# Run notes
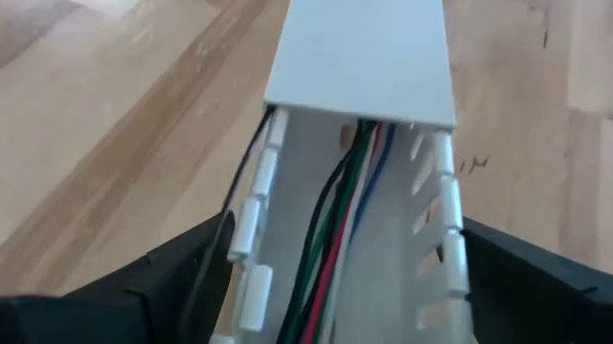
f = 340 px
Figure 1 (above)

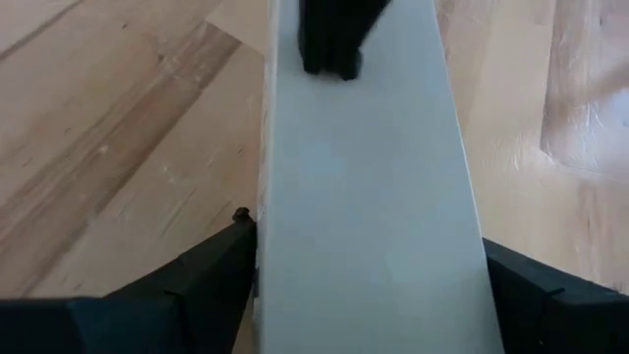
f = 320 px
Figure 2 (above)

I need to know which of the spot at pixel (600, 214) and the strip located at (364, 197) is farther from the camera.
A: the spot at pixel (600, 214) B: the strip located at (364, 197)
A
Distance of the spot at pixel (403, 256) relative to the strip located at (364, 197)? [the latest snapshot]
16 millimeters
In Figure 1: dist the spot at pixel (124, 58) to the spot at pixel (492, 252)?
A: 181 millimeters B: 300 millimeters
A
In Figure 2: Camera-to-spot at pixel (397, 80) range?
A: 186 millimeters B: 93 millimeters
B
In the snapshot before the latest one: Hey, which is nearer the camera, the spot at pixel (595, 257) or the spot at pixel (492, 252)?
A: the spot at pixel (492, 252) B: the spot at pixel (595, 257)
A
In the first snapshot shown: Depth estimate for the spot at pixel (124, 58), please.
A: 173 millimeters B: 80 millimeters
A
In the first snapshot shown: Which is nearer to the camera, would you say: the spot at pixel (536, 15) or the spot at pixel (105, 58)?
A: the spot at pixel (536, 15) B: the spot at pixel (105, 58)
B
